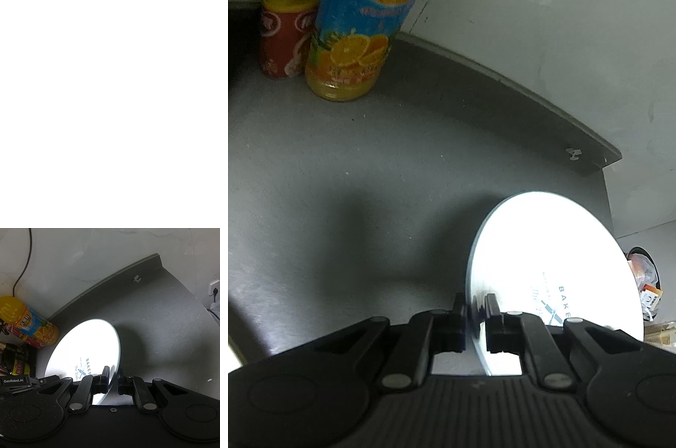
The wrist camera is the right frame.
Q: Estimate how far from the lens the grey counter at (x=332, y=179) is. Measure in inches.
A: around 8.9 inches
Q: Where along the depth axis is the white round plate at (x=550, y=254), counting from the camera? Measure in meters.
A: around 0.193 meters
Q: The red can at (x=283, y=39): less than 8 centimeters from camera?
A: no
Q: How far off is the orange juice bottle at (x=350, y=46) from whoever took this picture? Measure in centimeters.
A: around 17.9 centimeters
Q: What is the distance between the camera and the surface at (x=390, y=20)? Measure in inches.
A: around 6.6 inches
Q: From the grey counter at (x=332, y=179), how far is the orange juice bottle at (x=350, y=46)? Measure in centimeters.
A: around 11.6 centimeters
